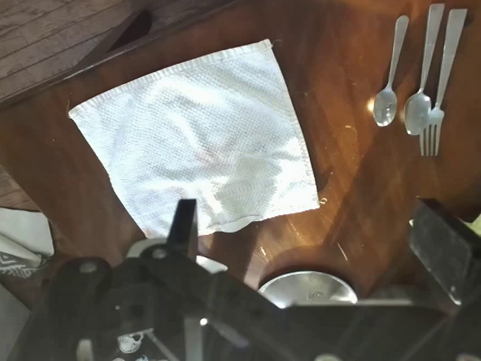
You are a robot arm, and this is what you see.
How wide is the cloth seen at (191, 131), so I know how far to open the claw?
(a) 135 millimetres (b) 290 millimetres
(b) 290 millimetres
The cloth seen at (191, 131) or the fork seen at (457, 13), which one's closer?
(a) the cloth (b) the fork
(b) the fork
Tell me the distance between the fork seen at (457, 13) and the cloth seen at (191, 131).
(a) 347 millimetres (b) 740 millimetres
(a) 347 millimetres
